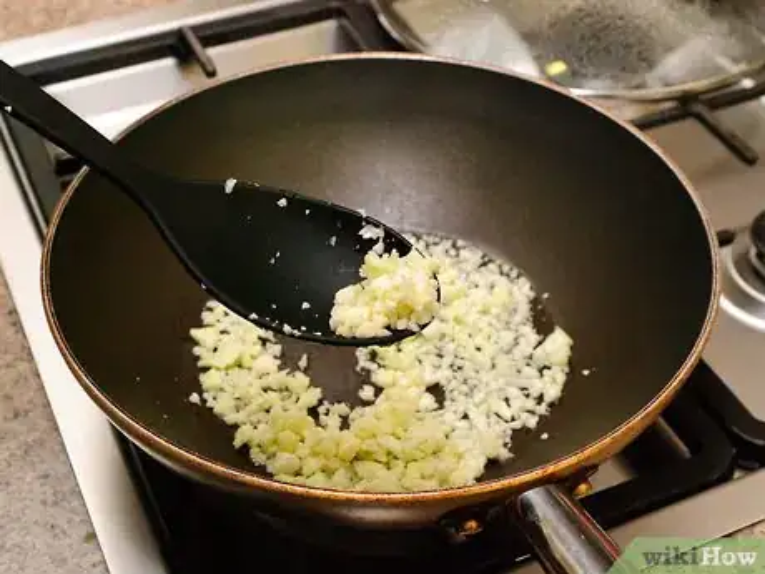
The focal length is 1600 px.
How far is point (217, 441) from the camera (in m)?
0.630
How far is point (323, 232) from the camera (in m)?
0.658
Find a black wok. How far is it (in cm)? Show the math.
Position in the image: (423, 185)
Opposite edges: (49, 255), (712, 280)
Size in the image = sqrt((712 - 49)**2 + (280 - 255)**2) = 663 px
Real size ~ 28.6 cm
Depth = focal length * real size / size in the image = 1600 * 28.6 / 663 = 69.0 cm
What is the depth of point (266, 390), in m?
0.660
